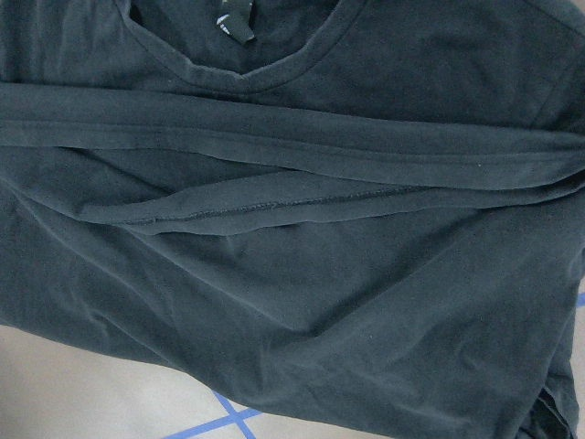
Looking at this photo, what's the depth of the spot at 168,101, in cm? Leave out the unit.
32.8
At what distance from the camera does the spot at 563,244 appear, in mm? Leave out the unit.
286
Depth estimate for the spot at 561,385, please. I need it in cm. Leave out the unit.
31.5
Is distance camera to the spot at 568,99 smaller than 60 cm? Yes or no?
Yes
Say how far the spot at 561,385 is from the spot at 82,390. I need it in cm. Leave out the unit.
47.4
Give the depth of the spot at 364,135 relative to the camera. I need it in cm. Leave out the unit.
29.7
